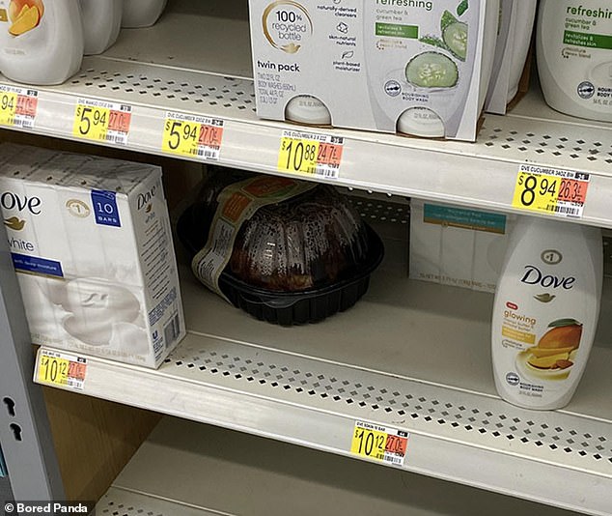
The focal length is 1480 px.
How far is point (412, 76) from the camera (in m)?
1.351
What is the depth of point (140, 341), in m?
1.612
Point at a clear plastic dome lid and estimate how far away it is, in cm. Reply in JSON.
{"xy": [292, 240], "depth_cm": 168.6}
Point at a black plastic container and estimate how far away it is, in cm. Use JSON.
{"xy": [289, 300], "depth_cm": 167.2}
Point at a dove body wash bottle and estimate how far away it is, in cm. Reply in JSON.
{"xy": [545, 311], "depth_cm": 148.2}
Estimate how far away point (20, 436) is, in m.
1.737
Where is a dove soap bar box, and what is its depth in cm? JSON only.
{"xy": [457, 244], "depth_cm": 173.2}
